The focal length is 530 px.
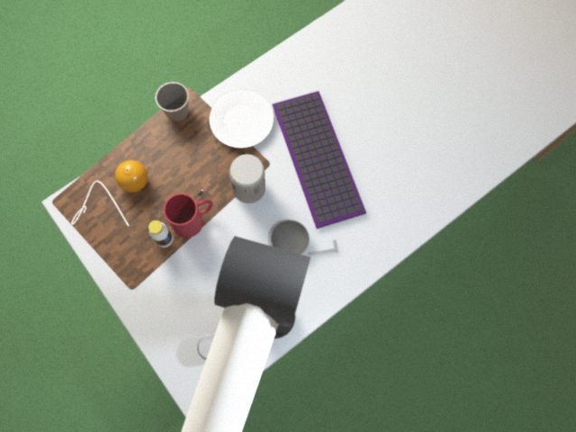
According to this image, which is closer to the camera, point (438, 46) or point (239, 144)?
point (239, 144)

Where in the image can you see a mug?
[184, 212]

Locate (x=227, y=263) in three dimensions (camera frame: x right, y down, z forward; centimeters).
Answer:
(-5.8, 4.5, 49.9)

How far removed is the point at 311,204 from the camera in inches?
51.62

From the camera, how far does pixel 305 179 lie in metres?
1.328

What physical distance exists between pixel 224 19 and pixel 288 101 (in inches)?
44.01

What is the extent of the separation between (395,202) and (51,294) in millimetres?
1337

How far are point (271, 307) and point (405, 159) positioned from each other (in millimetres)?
955

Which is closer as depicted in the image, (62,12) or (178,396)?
(178,396)

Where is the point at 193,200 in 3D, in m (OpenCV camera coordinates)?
(-0.218, -0.036, 1.208)

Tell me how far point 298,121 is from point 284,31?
108.9 centimetres

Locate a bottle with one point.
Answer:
(160, 233)

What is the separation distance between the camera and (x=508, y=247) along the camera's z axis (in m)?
2.041

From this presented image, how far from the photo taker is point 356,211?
4.294 feet

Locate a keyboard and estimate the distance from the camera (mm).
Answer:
(319, 159), 1348 mm

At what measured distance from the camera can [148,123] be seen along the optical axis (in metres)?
1.381

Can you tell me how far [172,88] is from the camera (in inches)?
53.17

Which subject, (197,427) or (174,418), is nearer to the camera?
(197,427)

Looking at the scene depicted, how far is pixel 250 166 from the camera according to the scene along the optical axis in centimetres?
121.5

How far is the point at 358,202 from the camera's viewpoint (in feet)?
4.309

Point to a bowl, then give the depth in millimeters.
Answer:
(290, 237), 1295 millimeters
